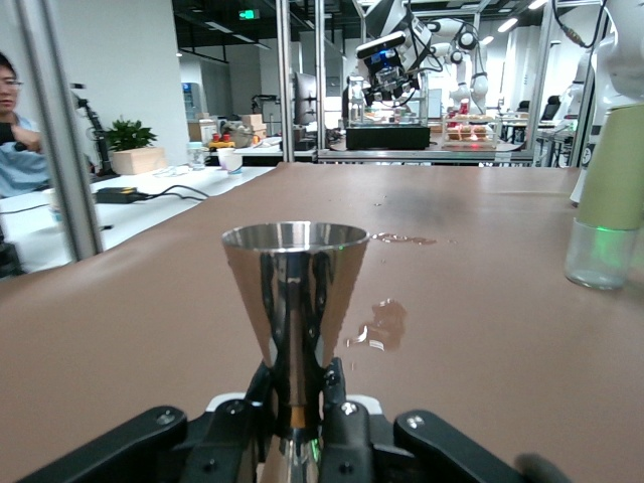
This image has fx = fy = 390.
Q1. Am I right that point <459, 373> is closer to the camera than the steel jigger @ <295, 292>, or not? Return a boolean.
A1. false

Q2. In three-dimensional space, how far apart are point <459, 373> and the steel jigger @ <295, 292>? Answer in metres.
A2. Roughly 0.304 metres in a straight line.

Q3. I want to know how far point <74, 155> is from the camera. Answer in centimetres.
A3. That's 57.2 centimetres.

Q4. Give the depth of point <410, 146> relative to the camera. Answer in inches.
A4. About 88.2 inches from the camera.

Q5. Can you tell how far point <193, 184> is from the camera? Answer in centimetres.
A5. The camera is 135.6 centimetres from point <193, 184>.

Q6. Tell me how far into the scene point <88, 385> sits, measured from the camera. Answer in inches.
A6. The depth is 13.8 inches.

